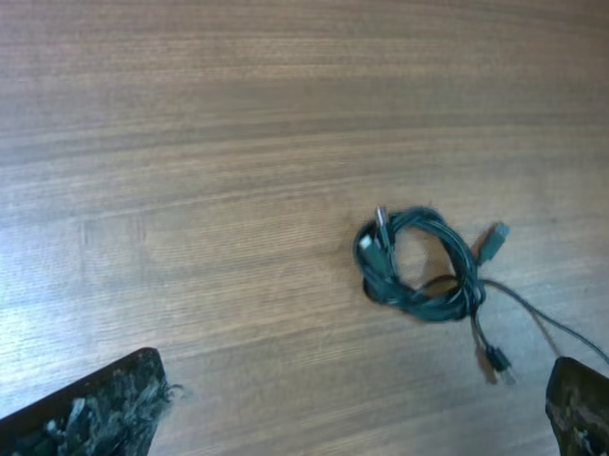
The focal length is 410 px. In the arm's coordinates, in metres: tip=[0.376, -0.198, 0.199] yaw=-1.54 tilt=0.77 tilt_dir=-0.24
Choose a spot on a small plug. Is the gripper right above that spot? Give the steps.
Small plug: pixel (495, 240)
Going straight down, the gripper lands at: (285, 355)
Gap right in the picture ≈ 0.170 m
Gap up in the picture ≈ 0.096 m
Picture right, in the arm's axes = (cos(yaw), sin(yaw)) = (cos(-1.54), sin(-1.54)) = (0.031, -1.000)
Picture up, in the arm's axes = (-sin(yaw), cos(yaw)) = (1.000, 0.031)
Move = gap right × picture right + gap up × picture up = 0.170 × (0.031, -1.000) + 0.096 × (1.000, 0.031) = (0.101, -0.167) m
New position = tip + move = (0.376, -0.198) + (0.101, -0.167) = (0.477, -0.365) m
Distance to move = √(0.101² + (-0.167)²) = 0.195 m
Lined up (within 0.02 m)? 0.195 ≥ 0.02, so no
